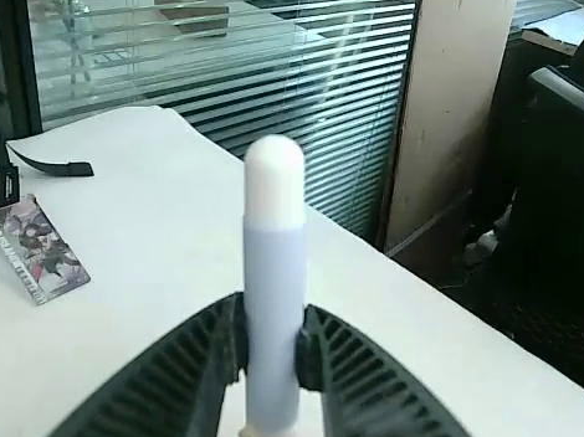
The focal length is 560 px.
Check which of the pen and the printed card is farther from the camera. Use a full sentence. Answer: Of the pen and the printed card, the one sitting further away is the printed card.
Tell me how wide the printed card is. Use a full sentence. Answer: The printed card has a width of 4.2 centimetres.
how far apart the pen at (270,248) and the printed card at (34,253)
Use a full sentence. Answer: Measured point to point, the pen and the printed card are 35.1 centimetres apart.
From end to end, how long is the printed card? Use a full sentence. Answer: Lengthwise, the printed card comes in at around 7.9 centimetres.
